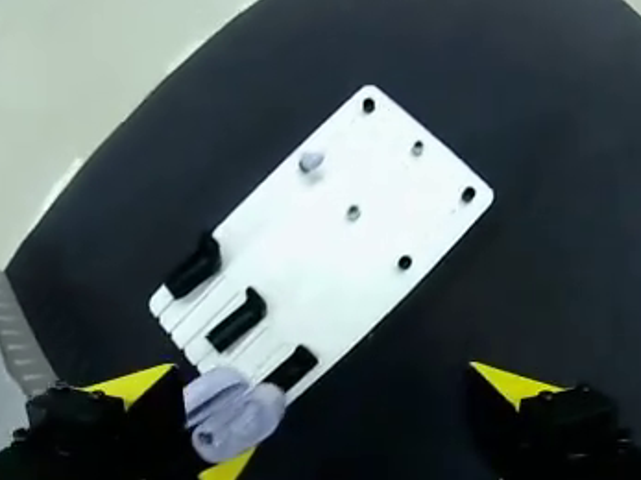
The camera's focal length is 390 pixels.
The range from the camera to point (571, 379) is 28.4 centimetres.
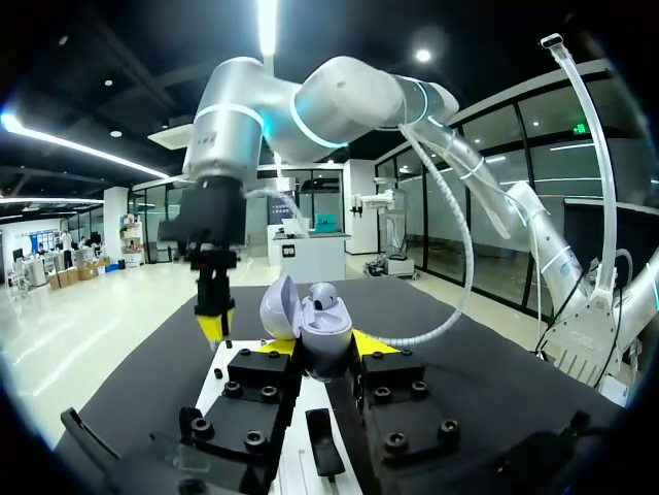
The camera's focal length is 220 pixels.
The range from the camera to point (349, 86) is 19.0 centimetres.
